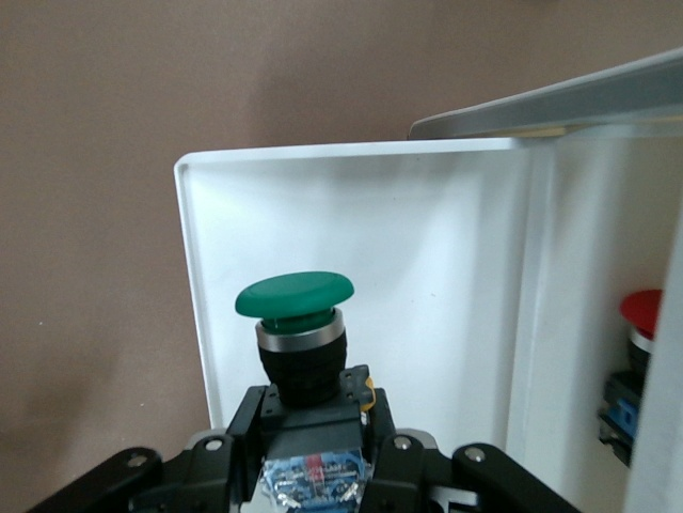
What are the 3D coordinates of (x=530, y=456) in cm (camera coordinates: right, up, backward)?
(11.9, -12.6, -26.0)

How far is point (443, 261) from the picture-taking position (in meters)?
0.24

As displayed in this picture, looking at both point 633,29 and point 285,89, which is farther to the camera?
point 633,29

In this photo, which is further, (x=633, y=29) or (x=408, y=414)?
(x=633, y=29)

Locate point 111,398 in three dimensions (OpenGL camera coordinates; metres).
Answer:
(-0.182, -0.109, -0.321)

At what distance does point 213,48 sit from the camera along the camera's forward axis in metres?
0.27

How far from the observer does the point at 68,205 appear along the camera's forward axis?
0.28m

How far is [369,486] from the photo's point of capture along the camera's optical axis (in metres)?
0.09

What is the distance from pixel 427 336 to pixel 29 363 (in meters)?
0.29

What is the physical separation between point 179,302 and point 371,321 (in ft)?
0.50

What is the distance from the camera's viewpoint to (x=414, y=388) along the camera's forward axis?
0.27 metres

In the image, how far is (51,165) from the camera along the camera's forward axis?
0.27 m

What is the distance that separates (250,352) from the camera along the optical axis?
0.775ft

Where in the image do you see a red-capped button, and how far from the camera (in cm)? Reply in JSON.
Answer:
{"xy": [646, 314], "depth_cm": 16.7}

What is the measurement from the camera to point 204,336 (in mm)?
226

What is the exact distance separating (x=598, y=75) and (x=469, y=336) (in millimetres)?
172

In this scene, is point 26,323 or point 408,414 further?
point 26,323

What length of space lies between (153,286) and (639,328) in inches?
11.64
